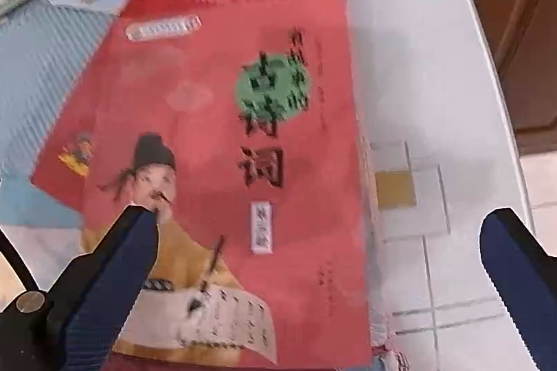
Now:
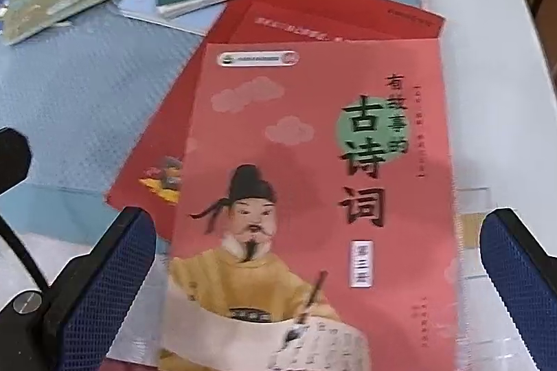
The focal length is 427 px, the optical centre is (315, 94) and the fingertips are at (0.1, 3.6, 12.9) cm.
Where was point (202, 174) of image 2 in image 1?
[110, 146]
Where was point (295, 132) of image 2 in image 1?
[196, 96]
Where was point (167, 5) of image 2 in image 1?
out of view
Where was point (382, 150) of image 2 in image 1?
[281, 107]
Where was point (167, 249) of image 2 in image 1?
[80, 221]
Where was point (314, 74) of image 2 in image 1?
[216, 37]
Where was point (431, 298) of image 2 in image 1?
[337, 264]
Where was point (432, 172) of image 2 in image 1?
[334, 127]
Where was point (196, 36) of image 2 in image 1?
[112, 15]
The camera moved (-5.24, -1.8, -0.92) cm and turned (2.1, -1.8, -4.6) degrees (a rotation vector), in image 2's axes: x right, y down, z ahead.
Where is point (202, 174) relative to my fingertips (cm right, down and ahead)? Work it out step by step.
Match in image 1: (110, 146)
Lens distortion: too large to triangulate
Depth ~ 25.1 cm
Right of the camera ~ -6.9 cm
Down from the camera ~ 4.9 cm
Offset = (right, down, depth) - fingertips = (-6.9, 4.9, 25.1) - (0.1, 3.6, 12.9) = (-7.0, 1.3, 12.2) cm
Is that point where the fingertips would close? no
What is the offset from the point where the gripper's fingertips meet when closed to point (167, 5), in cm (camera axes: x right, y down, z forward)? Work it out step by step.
Match in image 1: out of view, so can't triangulate
Depth ~ 31.5 cm
Right of the camera ~ -11.6 cm
Down from the camera ~ -7.0 cm
Offset = (right, down, depth) - fingertips = (-11.6, -7.0, 31.5) - (0.1, 3.6, 12.9) = (-11.7, -10.6, 18.6) cm
Is that point where the fingertips would close? no
